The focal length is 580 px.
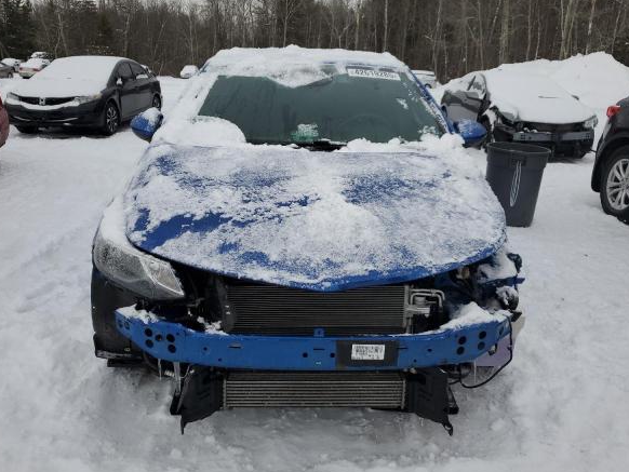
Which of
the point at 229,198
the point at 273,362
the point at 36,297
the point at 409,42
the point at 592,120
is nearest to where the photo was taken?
the point at 273,362

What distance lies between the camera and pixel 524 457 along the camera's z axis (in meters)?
2.52

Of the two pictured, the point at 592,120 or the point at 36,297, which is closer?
the point at 36,297

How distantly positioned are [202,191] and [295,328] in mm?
839

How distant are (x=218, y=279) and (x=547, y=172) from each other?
772 centimetres

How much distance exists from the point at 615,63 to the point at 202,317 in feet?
72.5

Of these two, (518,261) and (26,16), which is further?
(26,16)

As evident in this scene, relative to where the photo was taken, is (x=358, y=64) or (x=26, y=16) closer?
(x=358, y=64)

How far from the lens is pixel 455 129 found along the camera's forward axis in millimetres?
3878

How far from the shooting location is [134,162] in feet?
27.2

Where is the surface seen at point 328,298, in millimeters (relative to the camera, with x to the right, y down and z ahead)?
(54, 252, 2308)

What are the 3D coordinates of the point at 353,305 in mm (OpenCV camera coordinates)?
(159, 280, 2326)

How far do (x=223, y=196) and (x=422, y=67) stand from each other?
49.9 metres

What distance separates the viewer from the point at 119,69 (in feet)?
37.4

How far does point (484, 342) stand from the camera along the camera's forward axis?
92.7 inches

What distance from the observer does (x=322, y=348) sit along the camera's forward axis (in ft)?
7.38

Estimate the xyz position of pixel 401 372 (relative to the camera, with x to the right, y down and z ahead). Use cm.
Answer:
(38, 59, 249)

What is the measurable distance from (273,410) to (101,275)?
1032 mm

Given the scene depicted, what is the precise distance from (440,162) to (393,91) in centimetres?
96

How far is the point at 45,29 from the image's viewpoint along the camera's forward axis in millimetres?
51502

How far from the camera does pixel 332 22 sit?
2089 inches

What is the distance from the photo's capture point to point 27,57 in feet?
172

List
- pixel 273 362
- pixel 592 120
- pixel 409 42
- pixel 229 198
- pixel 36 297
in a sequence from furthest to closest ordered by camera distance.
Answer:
pixel 409 42
pixel 592 120
pixel 36 297
pixel 229 198
pixel 273 362
